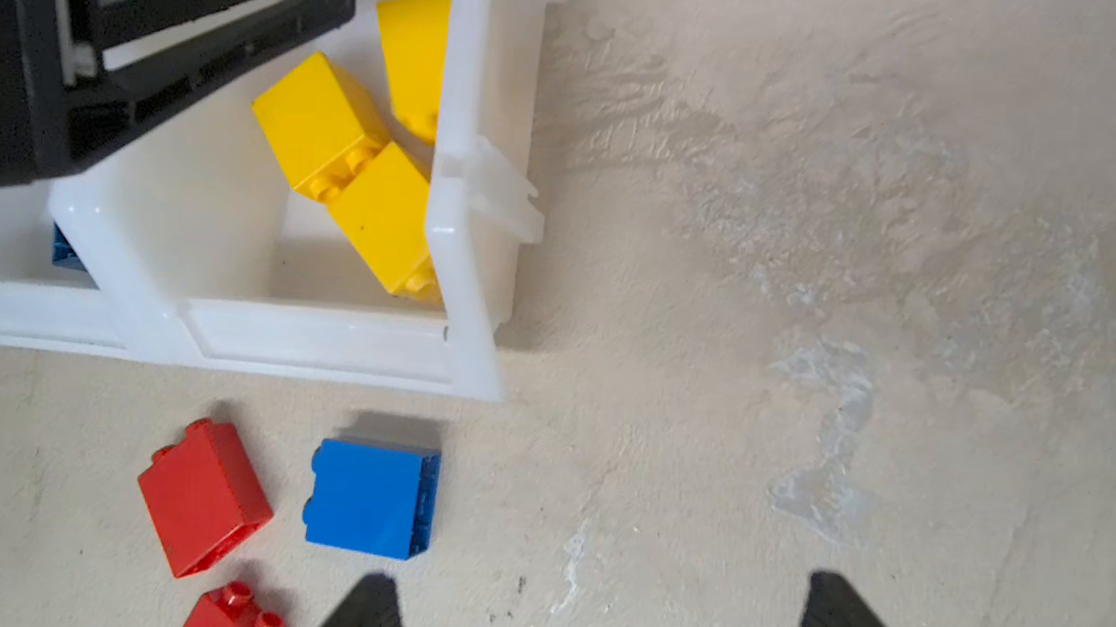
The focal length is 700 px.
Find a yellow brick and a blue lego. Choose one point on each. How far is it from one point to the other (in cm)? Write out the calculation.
Yellow brick: pixel (320, 123), depth ≈ 24.3 cm
Blue lego: pixel (369, 508), depth ≈ 23.1 cm
Offset across the image ≈ 12.3 cm
Depth offset = 24.3 − 23.1 = 1.2 cm
Straight-line distance = √(offset across the image² + depth offset²) = √(12.3² + 1.2²) = 12.4 cm
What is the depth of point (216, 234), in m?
0.241
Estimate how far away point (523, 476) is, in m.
0.239
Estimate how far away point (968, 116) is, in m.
0.232
